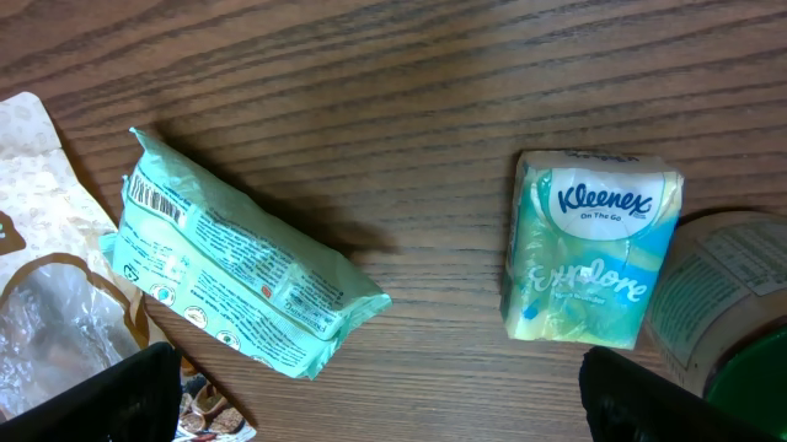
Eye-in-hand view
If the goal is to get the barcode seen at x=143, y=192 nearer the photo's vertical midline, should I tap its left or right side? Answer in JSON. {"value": "left"}
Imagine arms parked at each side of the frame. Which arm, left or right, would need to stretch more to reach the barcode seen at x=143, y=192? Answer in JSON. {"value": "right"}
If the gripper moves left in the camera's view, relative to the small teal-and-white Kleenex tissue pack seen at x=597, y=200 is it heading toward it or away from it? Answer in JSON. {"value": "away from it"}
